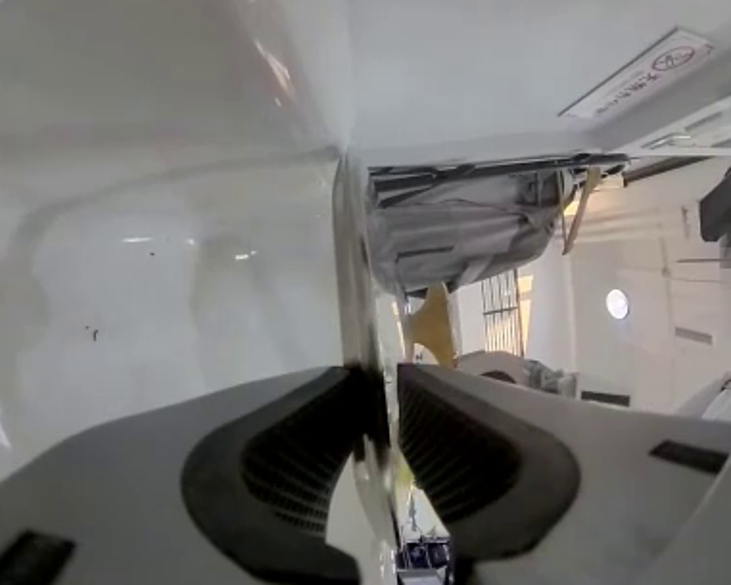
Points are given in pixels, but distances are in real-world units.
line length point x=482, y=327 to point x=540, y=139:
489 cm.
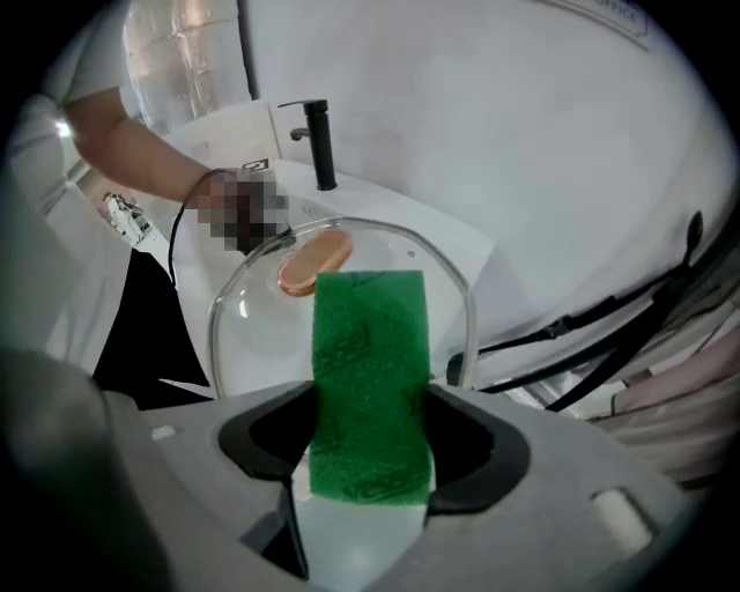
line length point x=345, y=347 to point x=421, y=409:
6 cm.
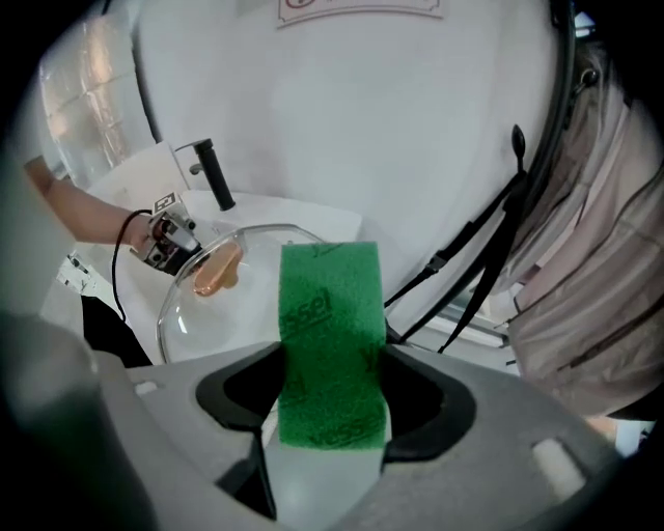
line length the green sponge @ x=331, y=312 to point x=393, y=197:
25 cm.
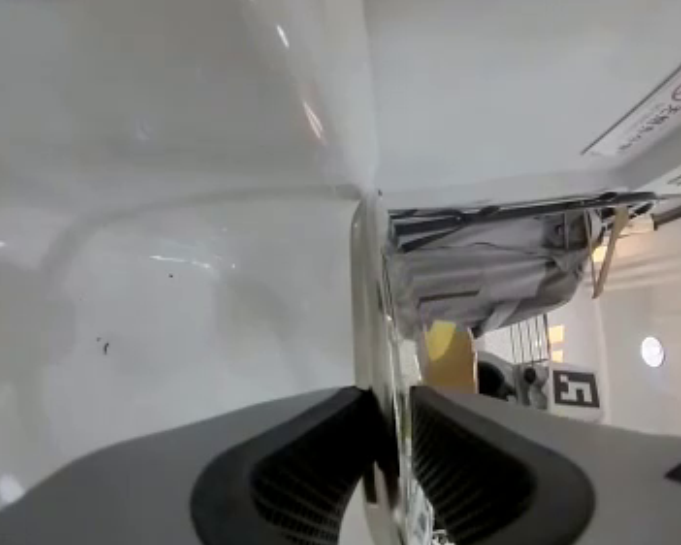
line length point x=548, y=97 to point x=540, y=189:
28 cm.
